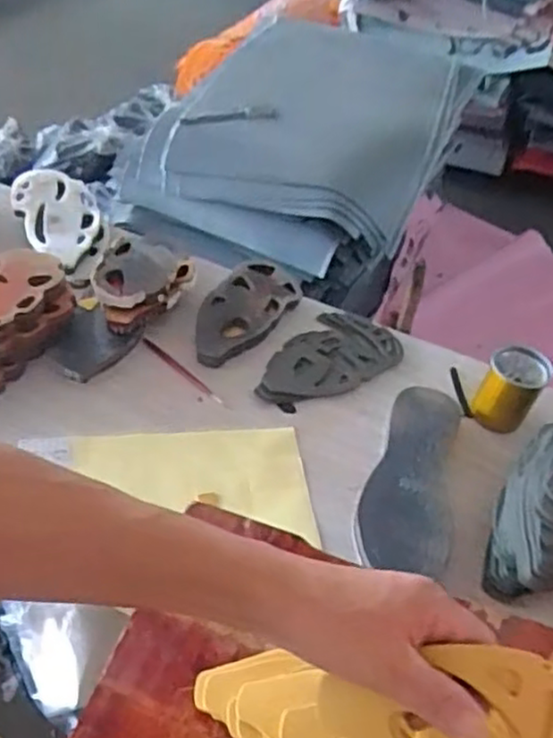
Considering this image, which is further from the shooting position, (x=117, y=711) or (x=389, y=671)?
(x=117, y=711)

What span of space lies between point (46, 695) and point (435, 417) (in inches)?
28.85

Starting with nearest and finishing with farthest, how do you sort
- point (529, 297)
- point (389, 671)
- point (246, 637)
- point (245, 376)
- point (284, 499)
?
point (389, 671), point (246, 637), point (284, 499), point (245, 376), point (529, 297)

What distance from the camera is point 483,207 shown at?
9.310 feet

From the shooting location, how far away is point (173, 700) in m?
0.53

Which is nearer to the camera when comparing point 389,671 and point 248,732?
point 389,671

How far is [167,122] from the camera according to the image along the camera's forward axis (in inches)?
69.78

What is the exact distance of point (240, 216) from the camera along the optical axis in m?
1.71

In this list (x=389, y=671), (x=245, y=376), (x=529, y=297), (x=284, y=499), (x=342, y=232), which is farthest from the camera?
(x=529, y=297)

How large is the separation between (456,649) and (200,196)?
1485mm

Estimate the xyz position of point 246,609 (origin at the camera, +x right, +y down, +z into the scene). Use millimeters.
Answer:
(-17, 132, 375)

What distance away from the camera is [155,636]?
56.8 centimetres

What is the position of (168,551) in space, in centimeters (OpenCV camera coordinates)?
(-5.9, 9.9, 37.0)

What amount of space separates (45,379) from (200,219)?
0.94 meters

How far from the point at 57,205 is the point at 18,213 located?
7.0 cm

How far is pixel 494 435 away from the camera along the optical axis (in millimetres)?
972

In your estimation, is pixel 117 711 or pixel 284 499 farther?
pixel 284 499

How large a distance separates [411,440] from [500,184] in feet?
6.86

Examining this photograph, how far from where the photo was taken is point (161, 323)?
3.350ft

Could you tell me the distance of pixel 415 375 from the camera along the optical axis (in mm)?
1020

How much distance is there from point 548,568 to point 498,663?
1.180 ft

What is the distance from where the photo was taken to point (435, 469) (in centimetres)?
88.2

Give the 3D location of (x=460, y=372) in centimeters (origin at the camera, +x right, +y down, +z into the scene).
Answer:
(25.9, 1.1, 105.4)
